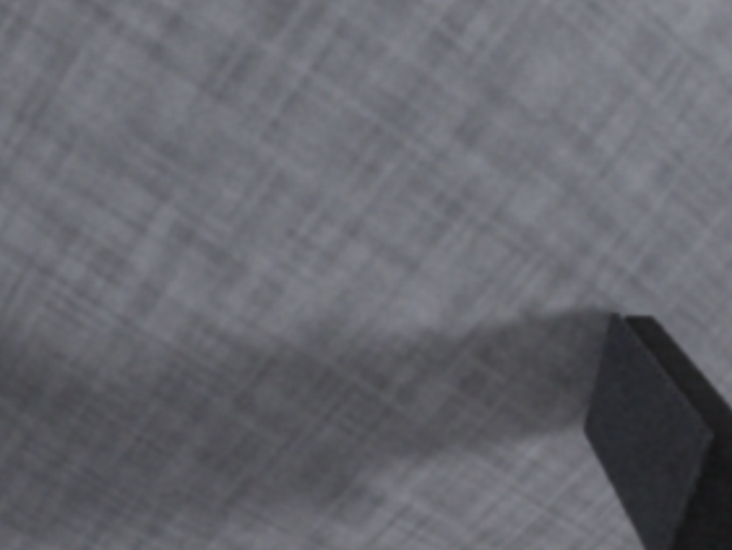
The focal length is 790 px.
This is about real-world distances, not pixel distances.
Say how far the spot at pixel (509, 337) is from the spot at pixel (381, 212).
2.5 cm.

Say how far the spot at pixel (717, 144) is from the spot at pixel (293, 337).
6.2 cm.

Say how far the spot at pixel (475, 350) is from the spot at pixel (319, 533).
3.8 cm.

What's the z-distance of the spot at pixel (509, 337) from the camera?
10.4 cm.

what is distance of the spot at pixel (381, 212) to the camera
9.6 cm.

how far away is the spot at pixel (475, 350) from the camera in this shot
10.5 cm.

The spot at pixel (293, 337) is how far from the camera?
10.2 cm.

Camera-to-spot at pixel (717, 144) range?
9.6 cm.

